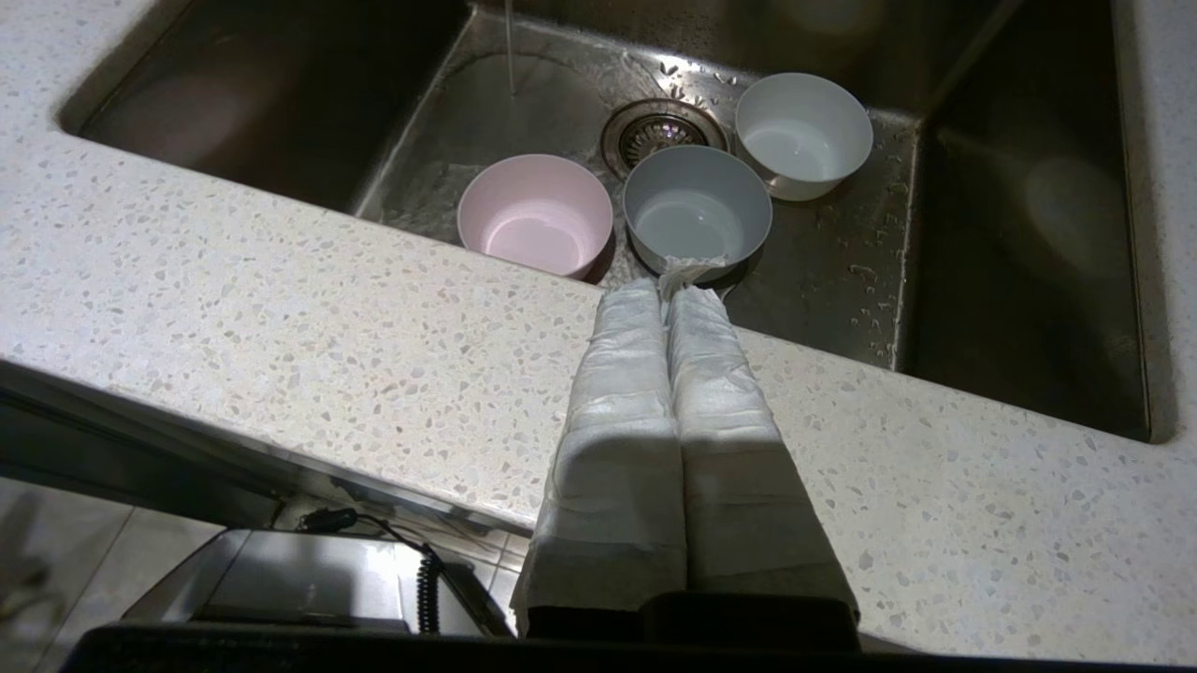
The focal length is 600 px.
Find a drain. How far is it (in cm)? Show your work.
Pixel: (655, 124)
Edge pixels: (601, 148), (709, 117)
Size in the image = √((709 − 601)² + (148 − 117)²) = 112 px
Actual size ≈ 10.9 cm
Depth = focal length × actual size / size in the image = 600 × 10.9 / 112 = 58.4 cm
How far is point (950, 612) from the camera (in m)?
0.204
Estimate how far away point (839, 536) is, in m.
0.214
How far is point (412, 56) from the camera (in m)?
0.544
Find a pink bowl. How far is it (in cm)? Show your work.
Pixel: (534, 207)
Edge pixels: (465, 189), (610, 230)
Size in the image = √((610 − 465)² + (230 − 189)²) = 151 px
Actual size ≈ 12.4 cm
Depth = focal length × actual size / size in the image = 600 × 12.4 / 151 = 49.3 cm
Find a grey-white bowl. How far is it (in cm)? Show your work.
Pixel: (696, 197)
Edge pixels: (623, 199), (769, 226)
Size in the image = √((769 − 623)² + (226 − 199)²) = 148 px
Actual size ≈ 12.1 cm
Depth = focal length × actual size / size in the image = 600 × 12.1 / 148 = 49.1 cm
